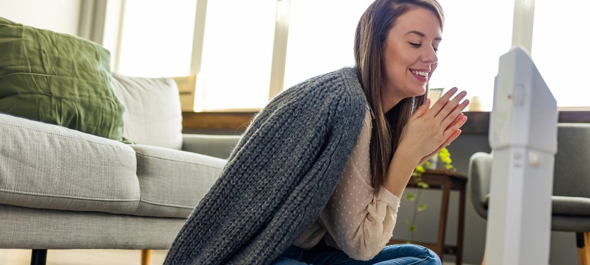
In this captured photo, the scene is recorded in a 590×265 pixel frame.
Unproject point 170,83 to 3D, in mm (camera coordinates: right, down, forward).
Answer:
(-609, -238, 2839)

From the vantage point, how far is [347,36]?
3.60 meters

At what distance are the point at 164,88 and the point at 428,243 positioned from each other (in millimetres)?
1484

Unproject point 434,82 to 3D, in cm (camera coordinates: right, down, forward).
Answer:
(79, -28, 326)

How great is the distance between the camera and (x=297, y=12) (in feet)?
12.2

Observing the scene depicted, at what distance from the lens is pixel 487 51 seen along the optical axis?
3.18 m

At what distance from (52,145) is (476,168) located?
173cm

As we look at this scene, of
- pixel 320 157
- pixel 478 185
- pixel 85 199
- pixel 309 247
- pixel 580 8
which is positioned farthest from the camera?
pixel 580 8

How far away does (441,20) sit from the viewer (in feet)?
4.15

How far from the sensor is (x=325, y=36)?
11.9ft

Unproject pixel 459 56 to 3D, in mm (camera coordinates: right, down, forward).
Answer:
(925, -428, 3255)

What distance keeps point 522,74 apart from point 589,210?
196 centimetres

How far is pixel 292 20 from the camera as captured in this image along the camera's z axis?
3.72 meters

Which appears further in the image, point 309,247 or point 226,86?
point 226,86

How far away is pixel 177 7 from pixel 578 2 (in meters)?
2.56

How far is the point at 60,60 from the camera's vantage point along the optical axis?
6.37 ft

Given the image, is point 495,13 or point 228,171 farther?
point 495,13

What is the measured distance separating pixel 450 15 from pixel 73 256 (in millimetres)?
2350

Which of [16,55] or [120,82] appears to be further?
[120,82]

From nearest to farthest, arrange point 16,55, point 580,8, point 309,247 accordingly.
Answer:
point 309,247 → point 16,55 → point 580,8

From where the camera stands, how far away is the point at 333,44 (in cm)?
362

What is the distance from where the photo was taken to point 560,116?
290 centimetres

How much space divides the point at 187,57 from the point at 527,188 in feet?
11.9
